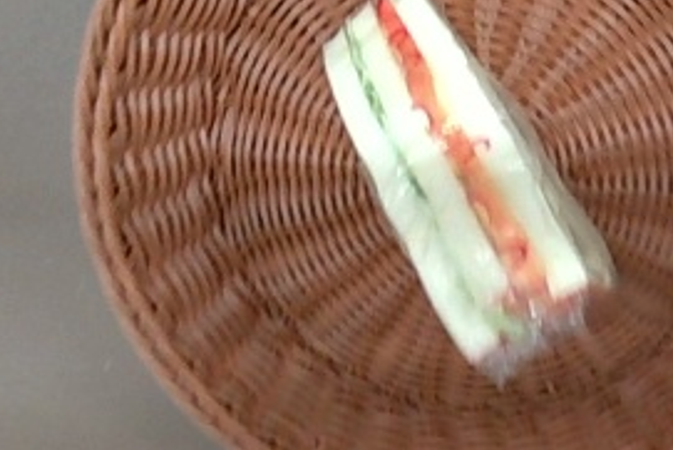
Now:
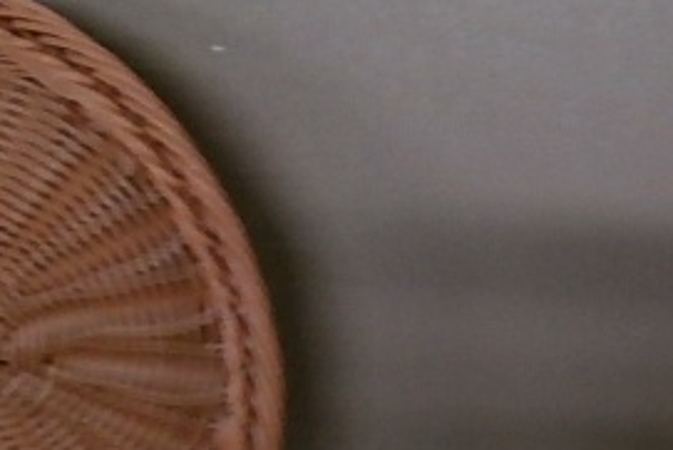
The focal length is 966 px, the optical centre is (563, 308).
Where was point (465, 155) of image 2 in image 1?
out of view
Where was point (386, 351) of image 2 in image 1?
out of view
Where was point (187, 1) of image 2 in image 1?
out of view
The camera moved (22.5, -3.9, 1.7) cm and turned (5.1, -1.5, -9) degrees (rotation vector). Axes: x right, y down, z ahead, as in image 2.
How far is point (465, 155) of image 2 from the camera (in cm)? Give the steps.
In image 1: out of view, so can't triangulate
Depth ~ 37.3 cm
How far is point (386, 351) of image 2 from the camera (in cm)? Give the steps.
In image 1: out of view, so can't triangulate
Depth ~ 39.2 cm
